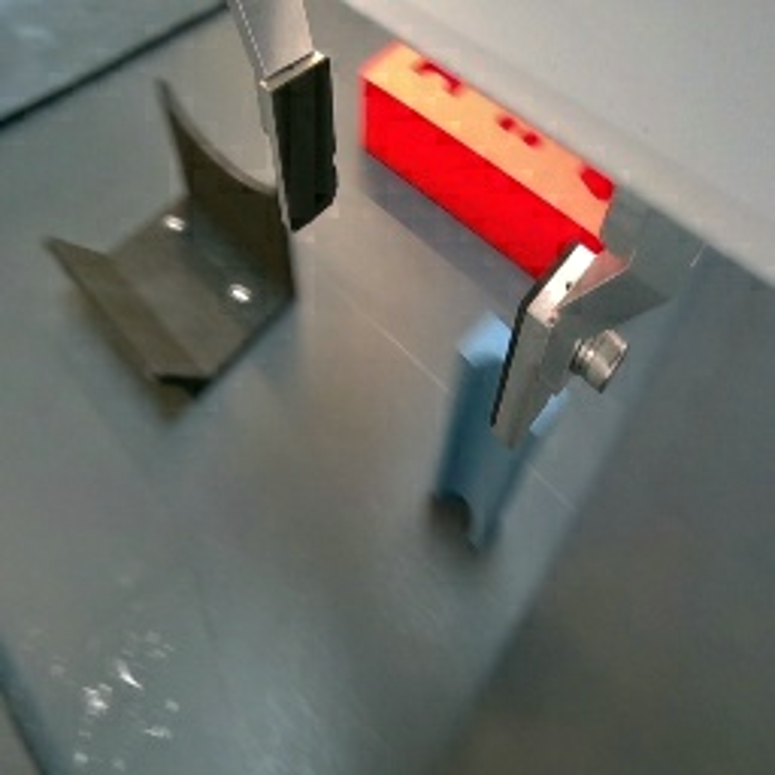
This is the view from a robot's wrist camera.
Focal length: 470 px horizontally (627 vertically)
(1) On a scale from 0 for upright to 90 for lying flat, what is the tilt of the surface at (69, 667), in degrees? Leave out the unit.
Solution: 90
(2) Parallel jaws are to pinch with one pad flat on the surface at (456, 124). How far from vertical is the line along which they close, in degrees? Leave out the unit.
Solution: 2
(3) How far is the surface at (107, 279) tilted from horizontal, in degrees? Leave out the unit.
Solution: 51
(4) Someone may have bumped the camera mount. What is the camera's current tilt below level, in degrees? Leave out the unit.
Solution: 56
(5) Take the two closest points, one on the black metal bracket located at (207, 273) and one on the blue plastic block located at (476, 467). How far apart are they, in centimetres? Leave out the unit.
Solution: 13.5
